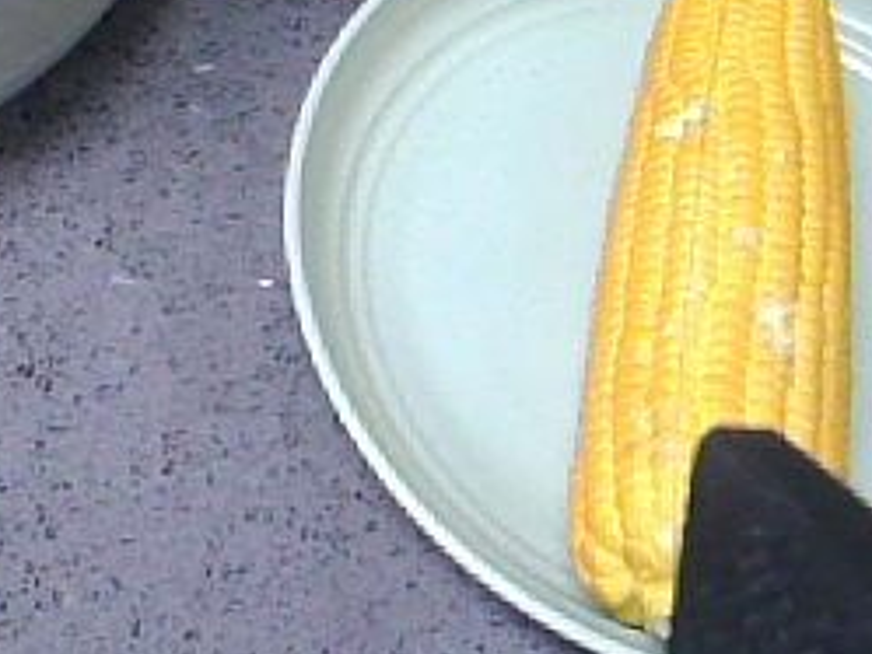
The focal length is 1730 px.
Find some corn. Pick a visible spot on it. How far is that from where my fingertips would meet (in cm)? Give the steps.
Where the fingertips would meet: at (286, 555), depth ≈ 12.0 cm
Corn: at (723, 295), depth ≈ 34.4 cm
Forward = object depth − fingertip depth = 34.4 − 12.0 = 22.4 cm
Right of the fingertips ≈ 8.6 cm
Down from the fingertips ≈ 0.4 cm
Straight-line distance = √(forward² + right² + down²) = √(22.4² + 8.6² + 0.4²) = 24.0 cm
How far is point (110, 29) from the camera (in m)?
0.430
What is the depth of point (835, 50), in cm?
38.8
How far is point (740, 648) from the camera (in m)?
0.107
